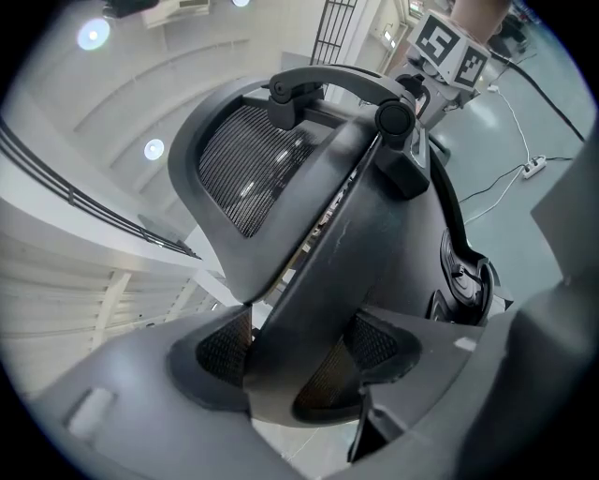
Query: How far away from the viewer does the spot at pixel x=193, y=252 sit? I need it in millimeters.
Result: 2984
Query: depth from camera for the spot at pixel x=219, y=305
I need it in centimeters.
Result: 389.0
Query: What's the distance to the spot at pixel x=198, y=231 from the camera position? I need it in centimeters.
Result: 302.1
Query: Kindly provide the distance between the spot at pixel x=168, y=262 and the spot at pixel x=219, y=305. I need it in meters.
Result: 3.165
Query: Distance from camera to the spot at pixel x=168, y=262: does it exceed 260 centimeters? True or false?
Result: false
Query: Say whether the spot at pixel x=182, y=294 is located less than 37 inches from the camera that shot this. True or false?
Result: false
